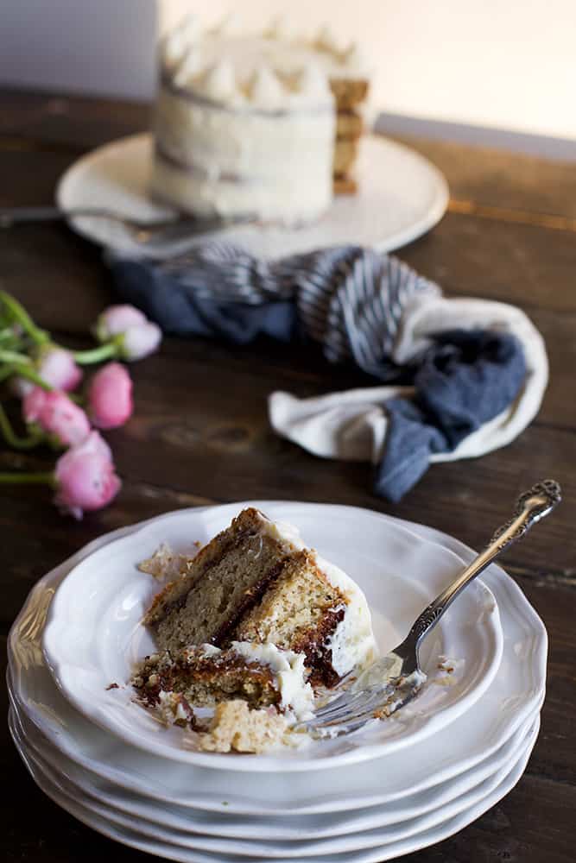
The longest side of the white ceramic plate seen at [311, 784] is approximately 19.2 cm.
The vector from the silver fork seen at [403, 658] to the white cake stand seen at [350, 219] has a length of 53.8 cm.
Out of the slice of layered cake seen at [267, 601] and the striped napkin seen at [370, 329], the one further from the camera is the striped napkin.
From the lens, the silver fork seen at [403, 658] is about 69.6 cm away.
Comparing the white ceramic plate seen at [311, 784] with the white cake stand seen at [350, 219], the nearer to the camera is the white ceramic plate.
